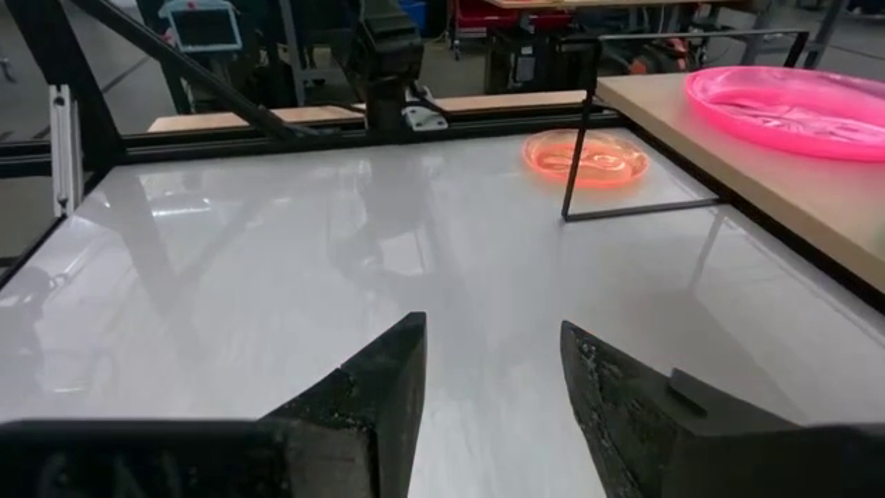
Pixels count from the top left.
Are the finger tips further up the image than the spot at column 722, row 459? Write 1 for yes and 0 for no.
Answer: 1.
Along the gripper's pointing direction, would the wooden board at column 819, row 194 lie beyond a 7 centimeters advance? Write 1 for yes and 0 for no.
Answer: 1
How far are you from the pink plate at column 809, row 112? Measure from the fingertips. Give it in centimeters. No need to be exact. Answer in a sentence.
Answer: The gap from the gripper tips to the pink plate at column 809, row 112 is around 32 centimeters.
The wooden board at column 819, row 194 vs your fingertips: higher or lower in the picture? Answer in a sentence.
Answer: In the picture, the wooden board at column 819, row 194 appears higher than the fingertips.
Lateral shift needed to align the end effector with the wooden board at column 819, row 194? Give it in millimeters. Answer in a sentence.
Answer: In the left-right direction, the wooden board at column 819, row 194 is displaced from the claw by 177 millimeters to the right.
